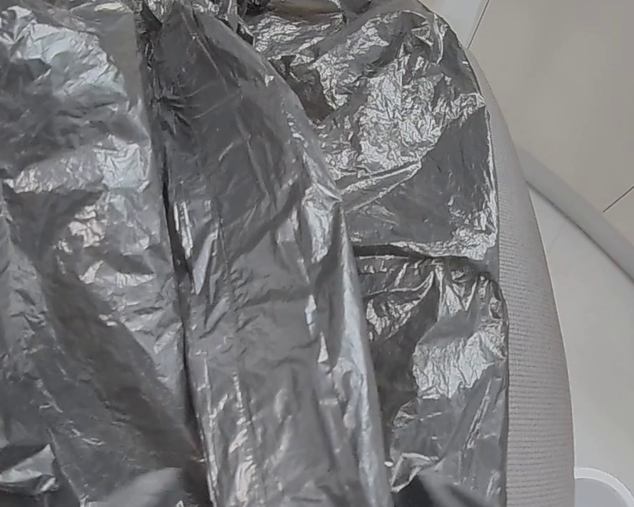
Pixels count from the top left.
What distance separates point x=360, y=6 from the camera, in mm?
About 208 millimeters.
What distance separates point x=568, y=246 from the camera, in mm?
About 716 millimeters.
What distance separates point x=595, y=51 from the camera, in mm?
About 456 millimeters.
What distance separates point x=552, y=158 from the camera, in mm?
About 638 millimeters.
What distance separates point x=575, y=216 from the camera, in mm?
About 731 millimeters.
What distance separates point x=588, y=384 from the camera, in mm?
About 582 millimeters.
